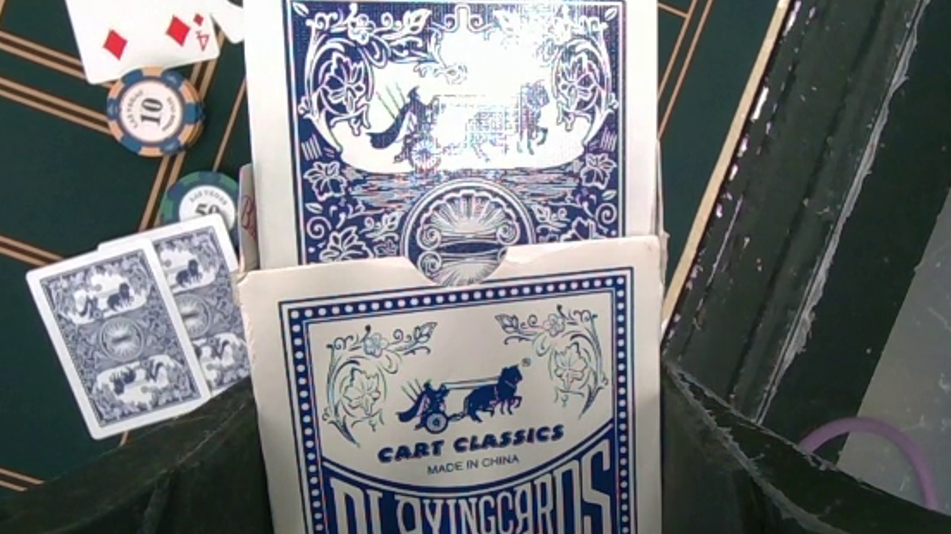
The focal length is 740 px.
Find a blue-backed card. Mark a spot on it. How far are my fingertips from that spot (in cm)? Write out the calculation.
Where the fingertips would meet: at (478, 367), depth ≈ 14.8 cm
Blue-backed card: at (448, 117), depth ≈ 11.1 cm
Ahead = object depth - fingertip depth = 11.1 - 14.8 = -3.7 cm
Right of the fingertips ≈ -0.2 cm
Down from the fingertips ≈ -4.3 cm
Distance = √(ahead² + right² + down²) = √((-3.7)² + (-0.2)² + (-4.3)²) = 5.7 cm
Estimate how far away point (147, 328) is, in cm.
35.3
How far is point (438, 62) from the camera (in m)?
0.110
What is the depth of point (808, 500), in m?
0.075
